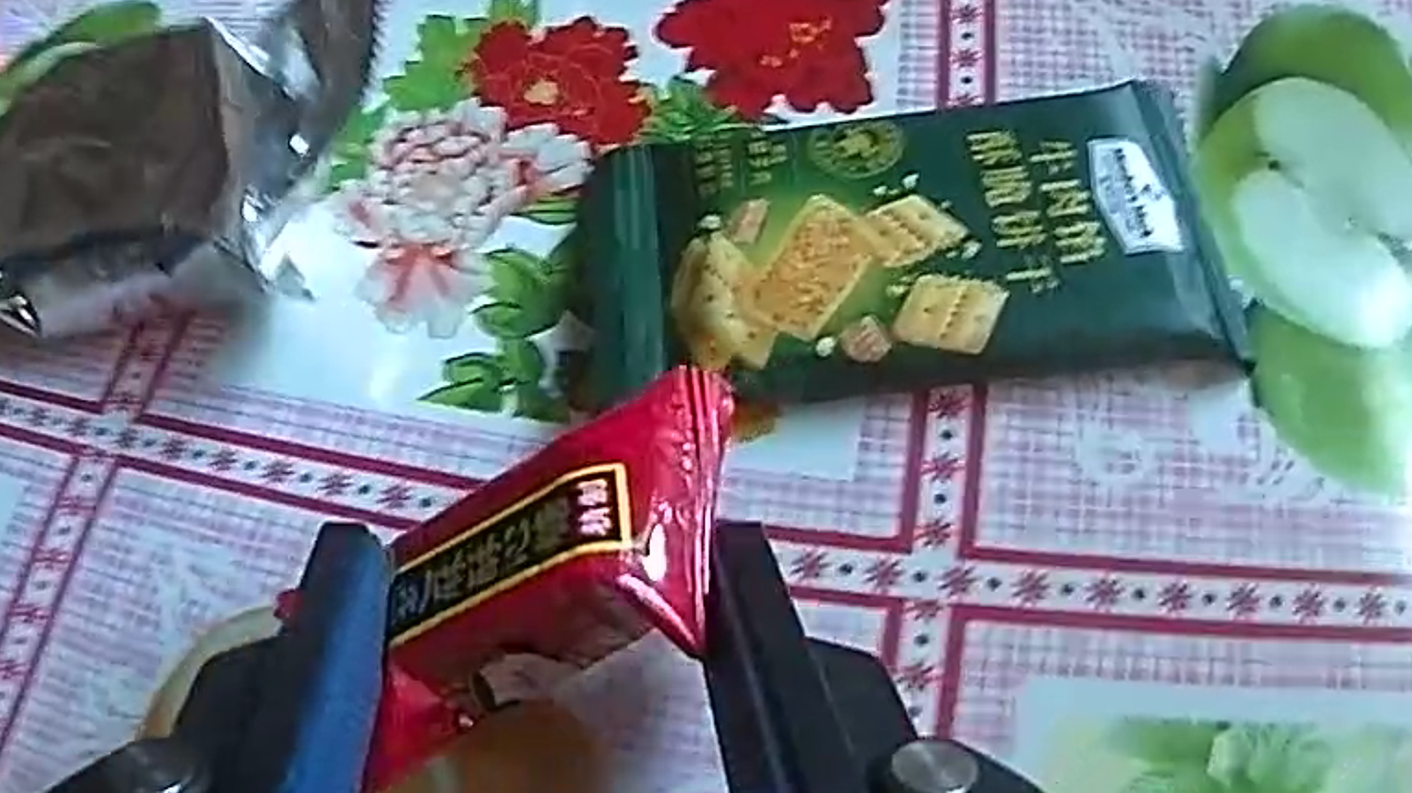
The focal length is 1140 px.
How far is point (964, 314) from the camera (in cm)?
14.1
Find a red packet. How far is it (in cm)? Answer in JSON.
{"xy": [556, 583], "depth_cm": 10.3}
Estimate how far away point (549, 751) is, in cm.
12.7
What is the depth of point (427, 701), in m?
0.11
